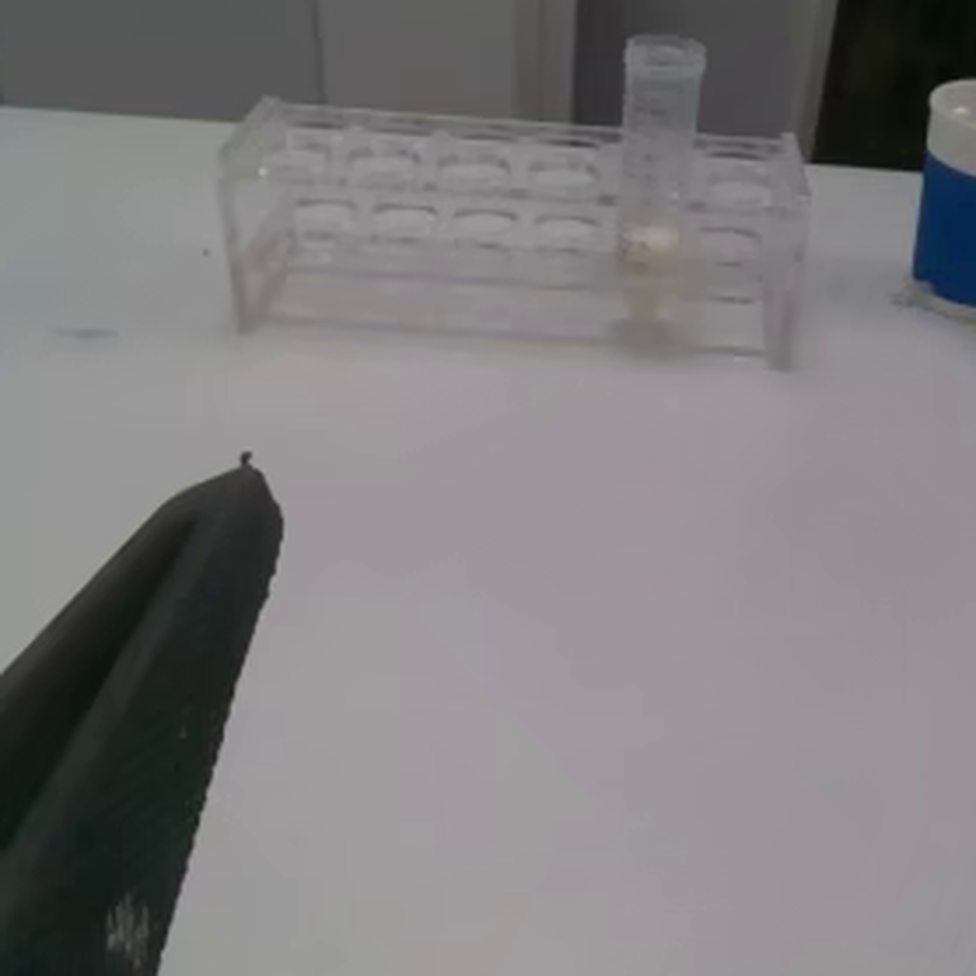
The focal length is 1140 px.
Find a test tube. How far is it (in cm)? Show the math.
Location: (666, 61)
Edges: (653, 265), (667, 35)
Apparent span = √((667 − 653)² + (265 − 35)²) = 230 px
Actual span ≈ 8.8 cm
Depth = focal length × actual span / apparent span = 1140 × 8.8 / 230 = 43.6 cm
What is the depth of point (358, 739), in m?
0.317
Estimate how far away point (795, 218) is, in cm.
46.9
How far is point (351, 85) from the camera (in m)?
1.335
